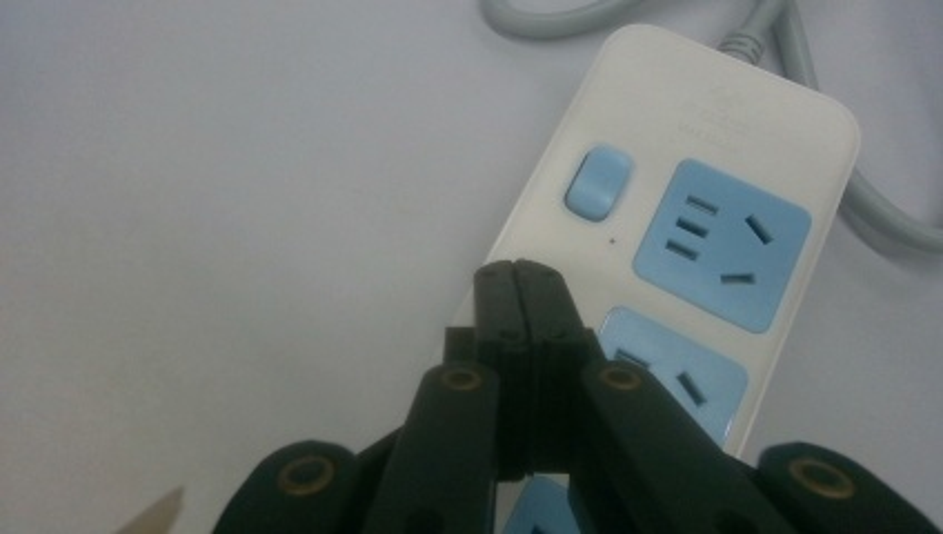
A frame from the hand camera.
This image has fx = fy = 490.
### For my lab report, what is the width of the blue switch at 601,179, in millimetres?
11 mm.

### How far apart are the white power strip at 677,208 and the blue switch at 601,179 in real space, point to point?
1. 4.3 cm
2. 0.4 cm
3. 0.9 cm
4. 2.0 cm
4

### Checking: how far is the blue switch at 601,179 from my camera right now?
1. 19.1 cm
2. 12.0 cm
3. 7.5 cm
2

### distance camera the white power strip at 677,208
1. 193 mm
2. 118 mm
2

